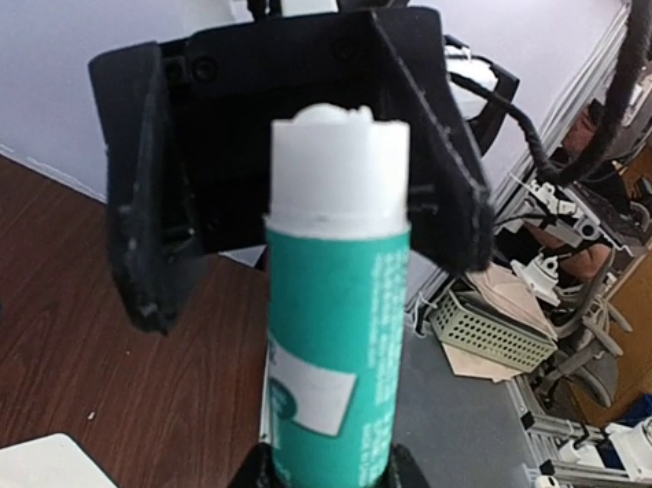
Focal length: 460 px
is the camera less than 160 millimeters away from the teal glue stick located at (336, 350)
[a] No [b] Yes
b
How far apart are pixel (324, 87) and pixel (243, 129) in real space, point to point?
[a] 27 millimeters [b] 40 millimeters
a
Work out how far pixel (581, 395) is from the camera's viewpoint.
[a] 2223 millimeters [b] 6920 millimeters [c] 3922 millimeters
a
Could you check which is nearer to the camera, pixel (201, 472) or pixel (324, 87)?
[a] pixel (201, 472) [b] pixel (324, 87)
b
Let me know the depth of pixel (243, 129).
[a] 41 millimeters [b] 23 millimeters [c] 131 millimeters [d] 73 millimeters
c
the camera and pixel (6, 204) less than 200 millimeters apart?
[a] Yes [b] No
b
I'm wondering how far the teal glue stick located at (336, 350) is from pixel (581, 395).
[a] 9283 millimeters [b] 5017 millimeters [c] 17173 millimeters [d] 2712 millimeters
d
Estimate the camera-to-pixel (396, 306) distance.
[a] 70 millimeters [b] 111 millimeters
a
